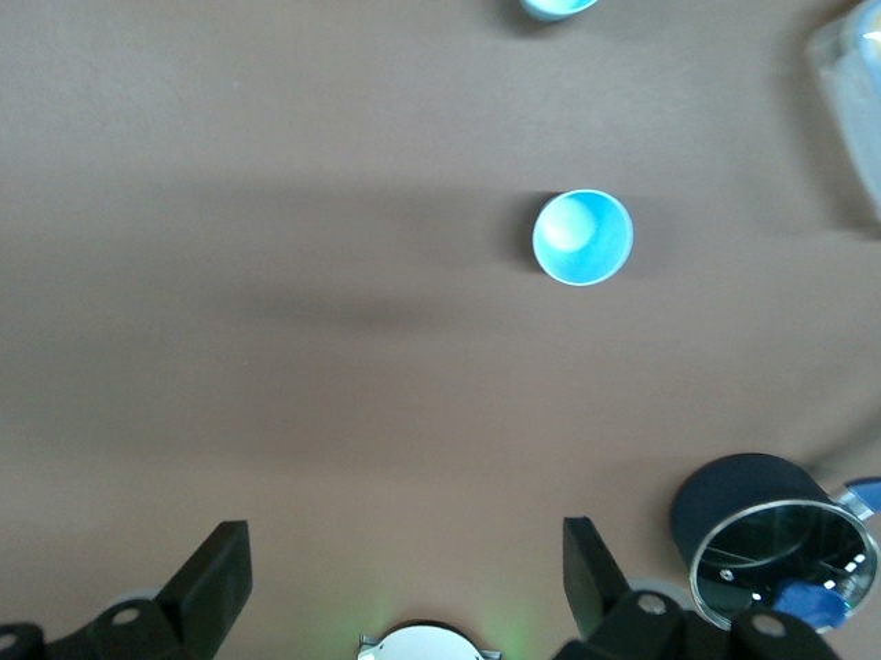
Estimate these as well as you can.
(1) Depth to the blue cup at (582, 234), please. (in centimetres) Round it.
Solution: 48
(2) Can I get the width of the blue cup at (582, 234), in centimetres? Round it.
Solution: 9
